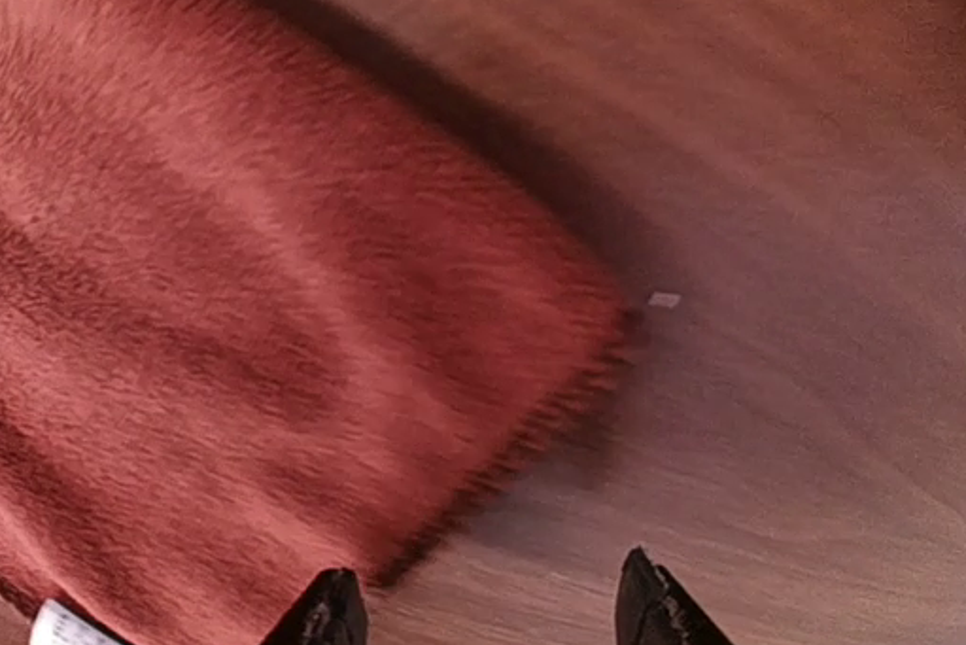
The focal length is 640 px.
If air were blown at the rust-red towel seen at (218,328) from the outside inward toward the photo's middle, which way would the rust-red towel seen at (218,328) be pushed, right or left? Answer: right
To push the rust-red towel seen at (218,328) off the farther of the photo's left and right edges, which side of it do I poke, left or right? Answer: left
